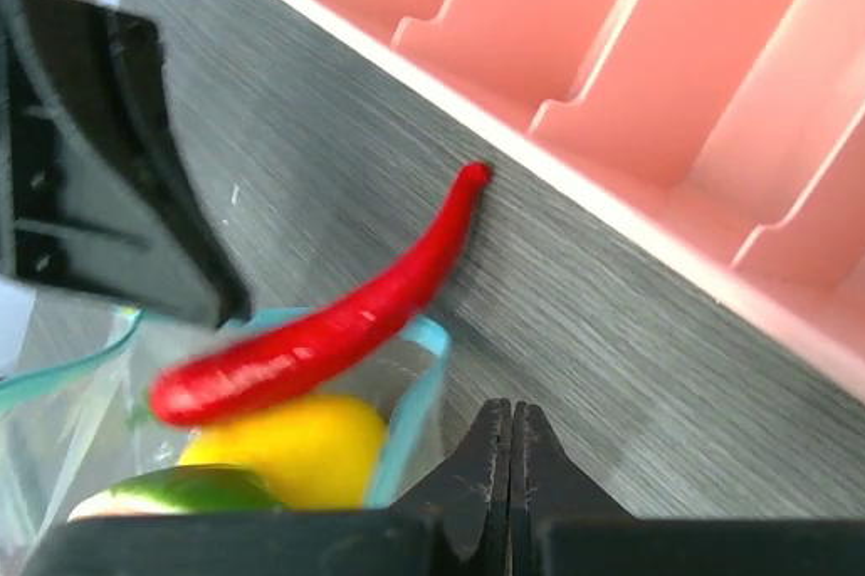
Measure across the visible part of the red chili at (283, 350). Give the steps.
True size ≈ 13.1 cm
Opposite edges: (173, 426), (469, 224)
Apparent size = √((469 - 173)² + (426 - 224)²) = 358 px
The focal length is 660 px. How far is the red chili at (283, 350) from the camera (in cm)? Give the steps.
Depth = focal length · true size / apparent size = 660 · 13.1 / 358 = 24.2 cm
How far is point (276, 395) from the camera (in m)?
0.237
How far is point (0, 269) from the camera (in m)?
0.230
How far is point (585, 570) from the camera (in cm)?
3.3
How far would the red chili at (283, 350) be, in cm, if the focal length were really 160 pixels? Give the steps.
Depth = focal length · true size / apparent size = 160 · 13.1 / 358 = 5.9 cm
